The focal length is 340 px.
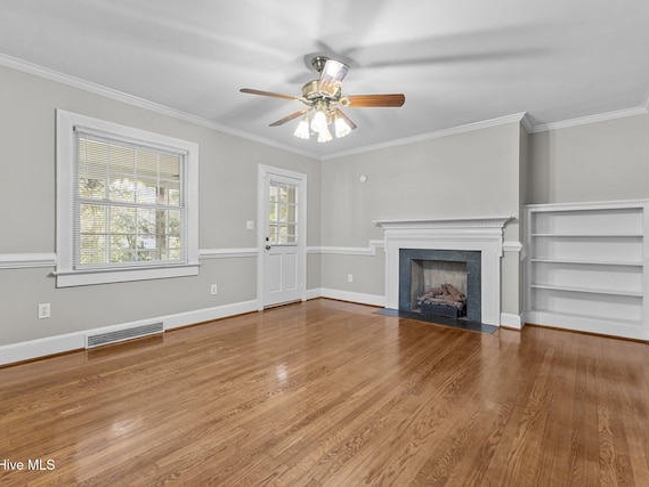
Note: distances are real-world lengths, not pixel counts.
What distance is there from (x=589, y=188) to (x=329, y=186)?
11.4 ft

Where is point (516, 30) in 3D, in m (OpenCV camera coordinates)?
(1.31, -1.46, 2.32)

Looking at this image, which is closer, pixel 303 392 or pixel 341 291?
pixel 303 392

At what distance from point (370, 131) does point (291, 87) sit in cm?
161

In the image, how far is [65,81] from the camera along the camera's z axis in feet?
9.65

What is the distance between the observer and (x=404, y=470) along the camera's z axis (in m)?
1.55

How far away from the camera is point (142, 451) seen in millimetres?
1636

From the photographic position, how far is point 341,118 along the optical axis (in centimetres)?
295

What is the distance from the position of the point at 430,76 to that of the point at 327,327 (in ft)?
9.09

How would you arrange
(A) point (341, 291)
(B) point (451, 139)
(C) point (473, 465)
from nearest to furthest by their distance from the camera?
(C) point (473, 465) < (B) point (451, 139) < (A) point (341, 291)

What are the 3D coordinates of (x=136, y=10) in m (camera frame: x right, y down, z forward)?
(-1.20, -1.48, 2.11)

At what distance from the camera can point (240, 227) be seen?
448 centimetres

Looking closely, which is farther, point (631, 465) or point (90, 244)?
point (90, 244)

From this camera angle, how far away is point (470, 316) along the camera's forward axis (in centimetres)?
422

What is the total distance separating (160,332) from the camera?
360 centimetres

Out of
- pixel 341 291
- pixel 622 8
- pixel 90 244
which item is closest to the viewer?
pixel 622 8

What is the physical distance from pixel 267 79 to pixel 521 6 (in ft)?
6.38

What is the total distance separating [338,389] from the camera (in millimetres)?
2343

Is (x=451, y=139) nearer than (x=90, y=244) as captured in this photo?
No

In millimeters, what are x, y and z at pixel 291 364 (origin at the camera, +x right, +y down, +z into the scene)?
(-276, 1003, 2779)

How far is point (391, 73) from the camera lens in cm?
288

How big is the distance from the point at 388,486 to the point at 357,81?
2946 mm

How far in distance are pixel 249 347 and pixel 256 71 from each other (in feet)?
8.17
